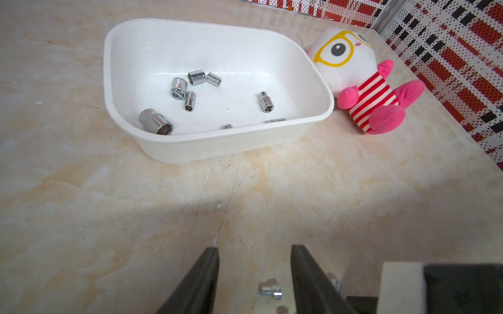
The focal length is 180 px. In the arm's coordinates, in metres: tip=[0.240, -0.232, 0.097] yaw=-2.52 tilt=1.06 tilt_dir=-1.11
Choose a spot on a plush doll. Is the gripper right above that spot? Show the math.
Plush doll: pixel (341, 55)
Going straight down, the gripper lands at: (228, 264)
Error right in the picture ≈ 0.148 m
Error up in the picture ≈ 0.267 m
Picture right, in the arm's axes = (cos(yaw), sin(yaw)) = (cos(-2.52), sin(-2.52)) = (-0.813, -0.582)
Picture up, in the arm's axes = (-sin(yaw), cos(yaw)) = (0.582, -0.813)
Move = error right × picture right + error up × picture up = 0.148 × (-0.813, -0.582) + 0.267 × (0.582, -0.813) = (0.035, -0.303) m
New position = tip + move = (0.240, -0.232) + (0.035, -0.303) = (0.275, -0.535) m
Distance to move = √(0.035² + (-0.303)²) = 0.305 m
Lined up (within 0.02 m)? 0.305 ≥ 0.02, so no
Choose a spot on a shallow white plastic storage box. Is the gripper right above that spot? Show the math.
Shallow white plastic storage box: pixel (154, 50)
Going straight down, the gripper lands at: (228, 264)
Error right in the picture ≈ -0.117 m
Error up in the picture ≈ 0.220 m
Picture right, in the arm's axes = (cos(yaw), sin(yaw)) = (cos(-2.52), sin(-2.52)) = (-0.813, -0.582)
Picture up, in the arm's axes = (-sin(yaw), cos(yaw)) = (0.582, -0.813)
Move = error right × picture right + error up × picture up = -0.117 × (-0.813, -0.582) + 0.220 × (0.582, -0.813) = (0.223, -0.111) m
New position = tip + move = (0.240, -0.232) + (0.223, -0.111) = (0.463, -0.343) m
Distance to move = √(0.223² + (-0.111)²) = 0.249 m
Lined up (within 0.02 m)? 0.249 ≥ 0.02, so no
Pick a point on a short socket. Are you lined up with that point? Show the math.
Short socket: pixel (179, 84)
Going straight down, the gripper lands at: (228, 264)
Error right in the picture ≈ -0.082 m
Error up in the picture ≈ 0.191 m
Picture right, in the arm's axes = (cos(yaw), sin(yaw)) = (cos(-2.52), sin(-2.52)) = (-0.813, -0.582)
Picture up, in the arm's axes = (-sin(yaw), cos(yaw)) = (0.582, -0.813)
Move = error right × picture right + error up × picture up = -0.082 × (-0.813, -0.582) + 0.191 × (0.582, -0.813) = (0.178, -0.108) m
New position = tip + move = (0.240, -0.232) + (0.178, -0.108) = (0.418, -0.340) m
Distance to move = √(0.178² + (-0.108)²) = 0.208 m
Lined up (within 0.02 m)? 0.208 ≥ 0.02, so no
